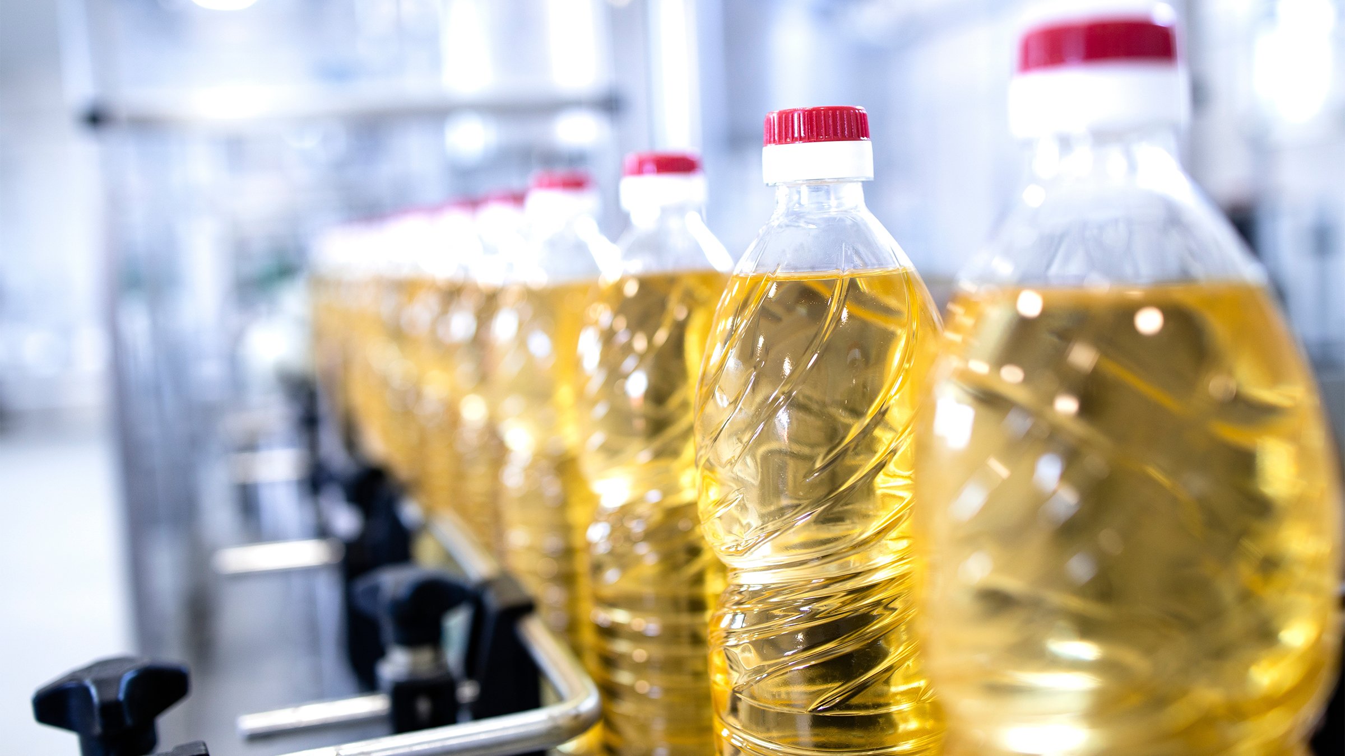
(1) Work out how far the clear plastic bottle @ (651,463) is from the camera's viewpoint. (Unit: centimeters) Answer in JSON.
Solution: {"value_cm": 57.8}
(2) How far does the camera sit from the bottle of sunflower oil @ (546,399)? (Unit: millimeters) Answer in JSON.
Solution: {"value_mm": 724}
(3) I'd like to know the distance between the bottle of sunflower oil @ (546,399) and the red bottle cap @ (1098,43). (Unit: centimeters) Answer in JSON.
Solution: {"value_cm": 39.6}
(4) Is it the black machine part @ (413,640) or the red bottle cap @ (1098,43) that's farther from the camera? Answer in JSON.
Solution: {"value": "black machine part"}
